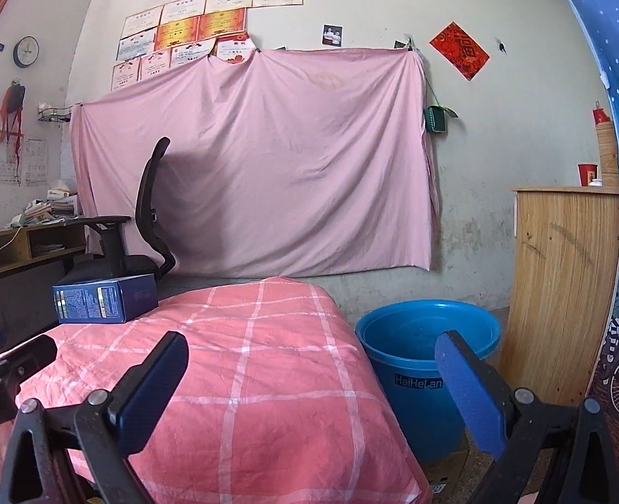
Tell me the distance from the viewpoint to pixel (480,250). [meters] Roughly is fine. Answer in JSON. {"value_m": 1.4}
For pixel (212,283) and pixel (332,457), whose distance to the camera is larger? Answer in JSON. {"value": "pixel (212,283)"}
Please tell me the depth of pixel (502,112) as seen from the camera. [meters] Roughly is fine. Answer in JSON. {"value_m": 1.3}
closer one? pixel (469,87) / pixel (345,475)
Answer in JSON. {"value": "pixel (345,475)"}
